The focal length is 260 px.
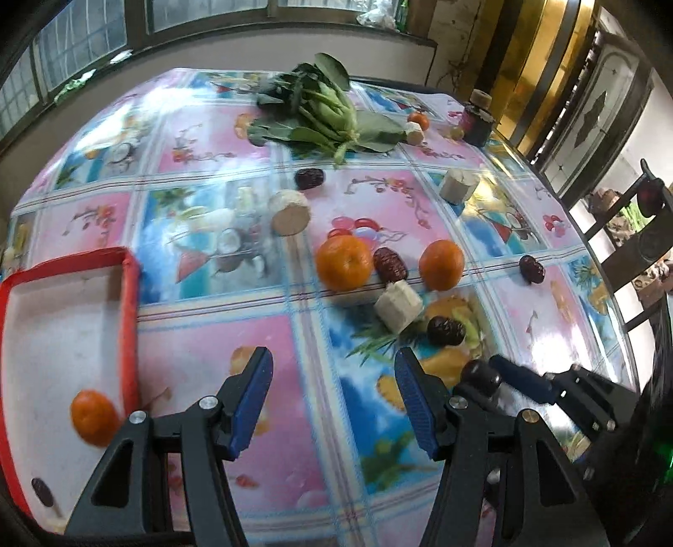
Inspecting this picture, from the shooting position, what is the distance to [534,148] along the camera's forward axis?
1.046 meters

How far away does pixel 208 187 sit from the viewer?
0.669 feet

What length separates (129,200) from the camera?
177mm

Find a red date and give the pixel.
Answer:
[42,492]

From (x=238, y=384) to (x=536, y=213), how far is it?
1.205ft

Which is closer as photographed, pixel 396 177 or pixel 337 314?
pixel 337 314

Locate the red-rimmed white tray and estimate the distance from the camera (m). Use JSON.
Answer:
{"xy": [128, 320], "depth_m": 0.116}

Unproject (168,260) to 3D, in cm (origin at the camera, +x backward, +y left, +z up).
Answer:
(-16.5, 12.2, 1.8)

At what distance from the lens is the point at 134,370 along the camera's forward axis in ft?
0.374

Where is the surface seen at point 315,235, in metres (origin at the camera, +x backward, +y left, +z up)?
(-0.188, 0.013, 0.036)

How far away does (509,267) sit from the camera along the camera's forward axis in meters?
0.199

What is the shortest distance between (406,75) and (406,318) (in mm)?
1308

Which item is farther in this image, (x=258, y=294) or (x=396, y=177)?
(x=396, y=177)

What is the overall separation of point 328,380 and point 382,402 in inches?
1.36

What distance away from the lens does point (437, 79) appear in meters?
0.928

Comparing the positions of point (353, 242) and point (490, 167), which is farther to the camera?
point (490, 167)

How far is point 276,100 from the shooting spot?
0.829 feet

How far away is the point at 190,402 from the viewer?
123 mm

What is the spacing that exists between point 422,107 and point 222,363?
0.476 meters
